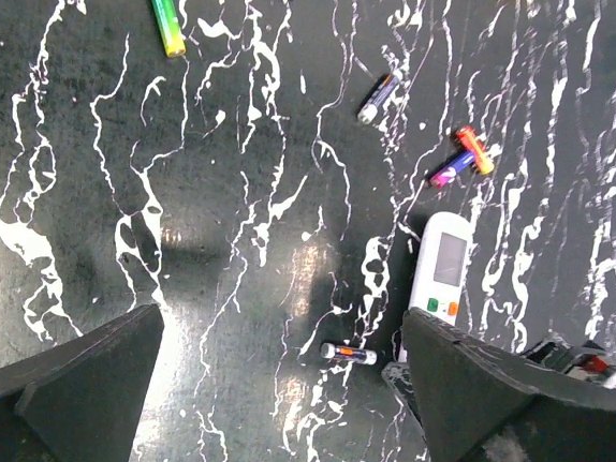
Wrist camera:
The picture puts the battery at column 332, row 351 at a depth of 28cm.
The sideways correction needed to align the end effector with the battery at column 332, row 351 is 3cm right.
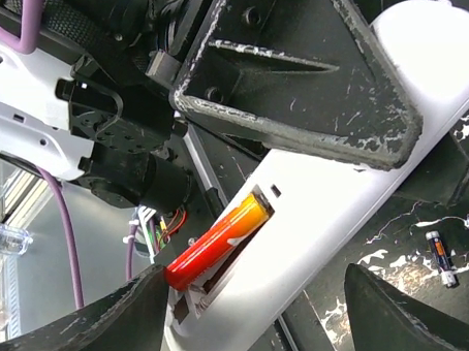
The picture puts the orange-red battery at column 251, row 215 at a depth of 13cm.
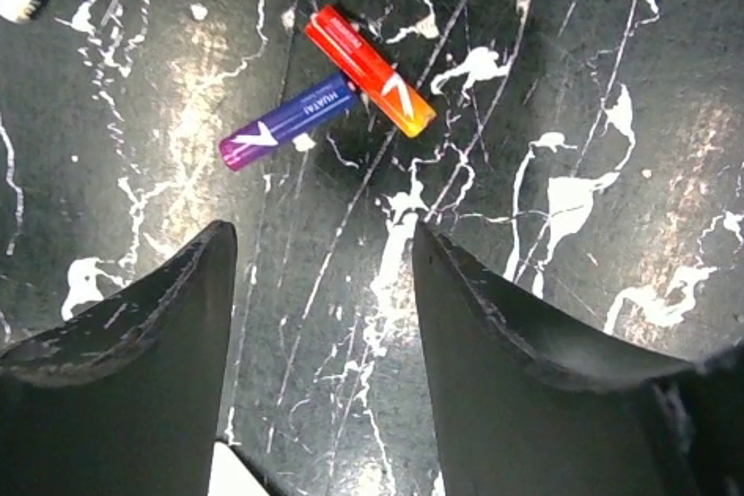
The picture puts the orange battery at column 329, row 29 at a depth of 17cm.
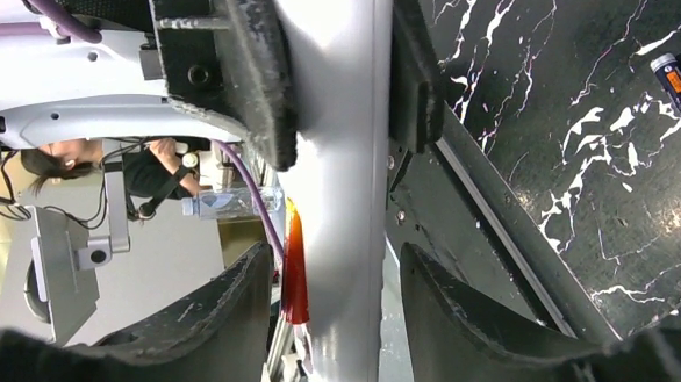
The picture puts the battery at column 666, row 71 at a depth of 21cm.
